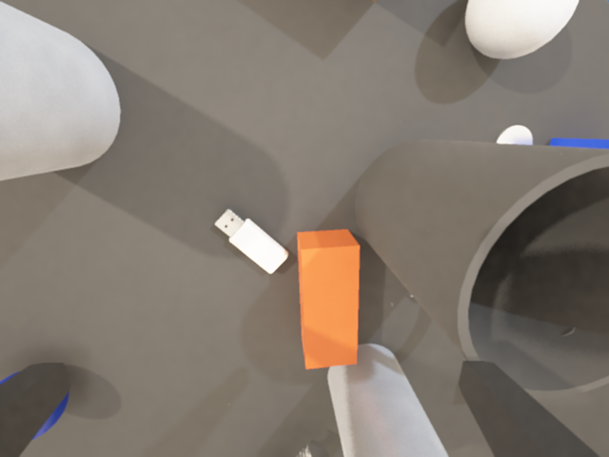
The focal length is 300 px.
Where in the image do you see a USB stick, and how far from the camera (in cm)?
(252,240), 17.2 cm

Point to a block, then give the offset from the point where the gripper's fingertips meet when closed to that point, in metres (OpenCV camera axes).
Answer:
[328, 297], offset (0.024, -0.001, 0.086)

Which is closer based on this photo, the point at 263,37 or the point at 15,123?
the point at 15,123

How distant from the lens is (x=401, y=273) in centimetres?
12.2

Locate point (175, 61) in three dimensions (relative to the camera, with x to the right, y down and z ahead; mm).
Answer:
(-64, -83, 149)

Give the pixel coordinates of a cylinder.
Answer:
[380, 408]

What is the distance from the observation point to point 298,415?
0.228 m

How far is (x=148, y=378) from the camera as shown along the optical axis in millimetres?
205

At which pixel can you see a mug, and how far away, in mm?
(527, 268), 137 mm

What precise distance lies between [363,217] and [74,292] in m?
0.177

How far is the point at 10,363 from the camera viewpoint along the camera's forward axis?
0.191 meters

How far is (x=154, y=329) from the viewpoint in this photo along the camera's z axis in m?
0.194

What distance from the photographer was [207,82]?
0.504 ft

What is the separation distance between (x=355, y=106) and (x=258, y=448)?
0.257m

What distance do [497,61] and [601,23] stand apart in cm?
6.0

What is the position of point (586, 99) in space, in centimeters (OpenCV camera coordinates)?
(16.4, -7.5, 17.5)

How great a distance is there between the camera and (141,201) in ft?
0.553

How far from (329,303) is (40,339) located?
0.183m

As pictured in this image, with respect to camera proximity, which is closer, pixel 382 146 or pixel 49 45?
pixel 49 45

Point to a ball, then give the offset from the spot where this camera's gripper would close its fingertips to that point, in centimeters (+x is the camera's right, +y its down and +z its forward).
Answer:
[515,25], offset (9.9, -12.4, 4.6)

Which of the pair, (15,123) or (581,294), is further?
(581,294)

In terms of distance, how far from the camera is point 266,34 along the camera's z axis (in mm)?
150
